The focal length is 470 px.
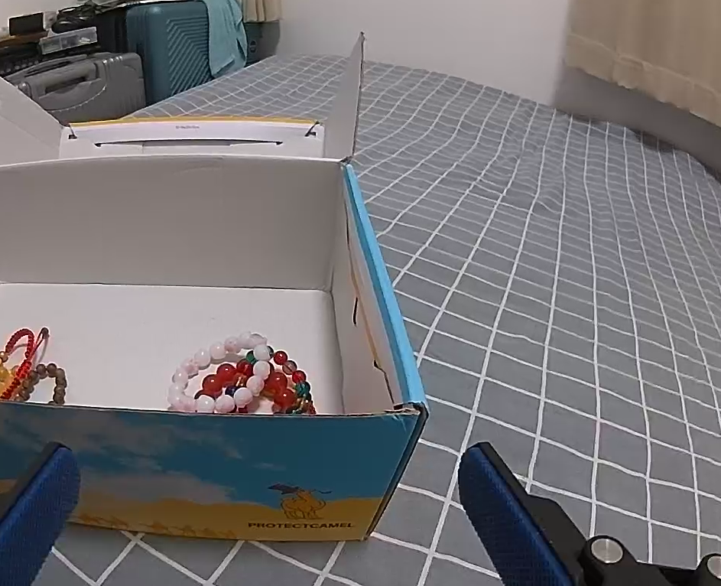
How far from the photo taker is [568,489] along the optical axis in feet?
0.892

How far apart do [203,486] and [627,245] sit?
2.247 ft

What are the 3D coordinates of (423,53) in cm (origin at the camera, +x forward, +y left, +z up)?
(119.8, -19.9, 66.8)

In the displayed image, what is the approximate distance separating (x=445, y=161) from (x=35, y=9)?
1.028 meters

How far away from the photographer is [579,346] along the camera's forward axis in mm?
403

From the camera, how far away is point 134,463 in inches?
6.56

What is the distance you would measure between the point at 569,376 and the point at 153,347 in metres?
0.332

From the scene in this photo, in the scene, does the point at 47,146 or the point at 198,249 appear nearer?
the point at 198,249

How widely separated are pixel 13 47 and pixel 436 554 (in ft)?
3.778

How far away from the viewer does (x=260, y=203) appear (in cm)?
35.3

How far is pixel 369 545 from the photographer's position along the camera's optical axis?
231 mm

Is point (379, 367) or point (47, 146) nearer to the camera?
point (379, 367)

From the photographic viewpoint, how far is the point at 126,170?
1.044 feet

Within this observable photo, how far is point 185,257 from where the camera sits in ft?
1.217

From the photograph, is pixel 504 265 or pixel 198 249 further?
pixel 504 265

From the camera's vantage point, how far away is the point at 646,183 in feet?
2.864

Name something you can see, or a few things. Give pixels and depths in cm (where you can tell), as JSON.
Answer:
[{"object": "bed", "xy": [605, 319], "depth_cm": 45.0}, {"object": "open blue-and-yellow cardboard box", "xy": [108, 462], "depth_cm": 16.5}, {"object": "brown bead bracelet", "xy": [20, 373]}]

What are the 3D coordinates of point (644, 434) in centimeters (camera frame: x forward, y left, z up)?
(31.4, -23.1, -10.6)
